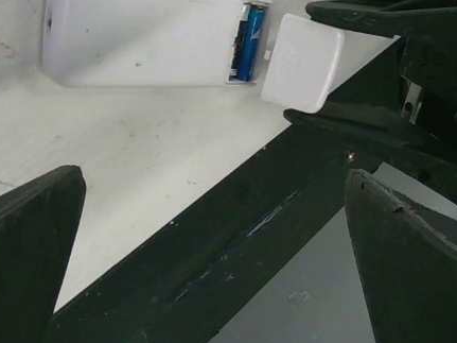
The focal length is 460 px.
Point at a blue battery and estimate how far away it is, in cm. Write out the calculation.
Position in the image: (258, 12)
Opposite edges: (243, 79), (257, 6)
Size in pixels = sqrt((257 - 243)**2 + (79 - 6)**2) = 74 px
True size ~ 4.3 cm
Depth = focal length * true size / size in pixels = 460 * 4.3 / 74 = 26.7 cm
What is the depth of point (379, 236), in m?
0.114
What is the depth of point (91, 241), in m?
0.257
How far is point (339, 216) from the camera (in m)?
0.451
